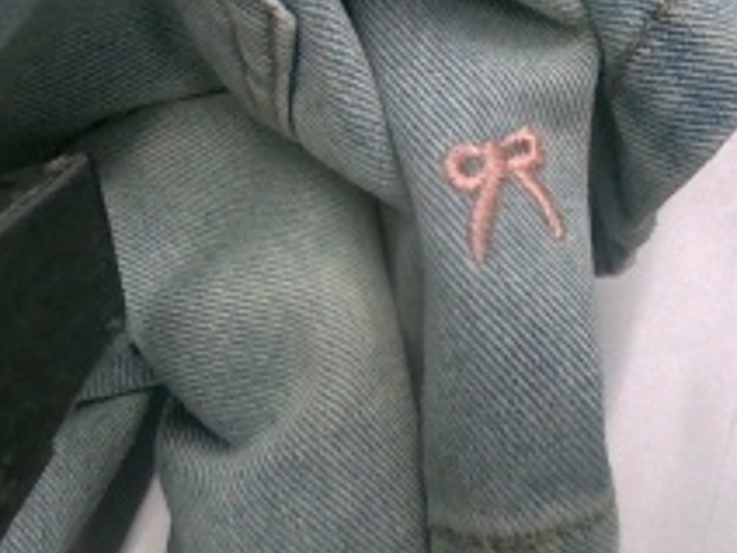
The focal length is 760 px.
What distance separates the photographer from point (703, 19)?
92 millimetres

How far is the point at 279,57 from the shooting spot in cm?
10.1

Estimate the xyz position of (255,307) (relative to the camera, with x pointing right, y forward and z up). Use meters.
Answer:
(-0.016, 0.114, -0.005)

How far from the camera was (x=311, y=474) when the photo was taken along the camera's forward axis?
0.346 ft

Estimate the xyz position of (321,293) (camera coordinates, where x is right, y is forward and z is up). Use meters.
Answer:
(-0.006, 0.113, -0.003)

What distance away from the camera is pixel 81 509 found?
0.134 m

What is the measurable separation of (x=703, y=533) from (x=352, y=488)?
0.115m

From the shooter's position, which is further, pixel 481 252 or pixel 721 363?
pixel 721 363

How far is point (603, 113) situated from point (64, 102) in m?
0.087

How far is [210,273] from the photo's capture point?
0.118 metres

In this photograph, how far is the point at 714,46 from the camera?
3.59 inches

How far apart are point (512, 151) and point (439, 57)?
1.6cm

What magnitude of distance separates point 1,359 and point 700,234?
0.194 metres

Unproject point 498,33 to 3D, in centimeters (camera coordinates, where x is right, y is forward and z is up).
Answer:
(1.8, 10.1, 3.3)

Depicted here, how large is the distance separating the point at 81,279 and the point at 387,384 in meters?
0.046

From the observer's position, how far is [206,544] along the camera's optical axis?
0.363 ft

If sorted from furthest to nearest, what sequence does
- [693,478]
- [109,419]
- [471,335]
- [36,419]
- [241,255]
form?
[693,478], [109,419], [241,255], [471,335], [36,419]

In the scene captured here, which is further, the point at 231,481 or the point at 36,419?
the point at 231,481

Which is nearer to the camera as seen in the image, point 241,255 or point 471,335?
point 471,335

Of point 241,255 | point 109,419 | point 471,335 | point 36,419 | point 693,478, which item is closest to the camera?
point 36,419

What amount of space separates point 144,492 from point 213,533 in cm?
6.3

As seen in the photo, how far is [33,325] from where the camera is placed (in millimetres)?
74

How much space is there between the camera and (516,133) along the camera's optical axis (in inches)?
3.88
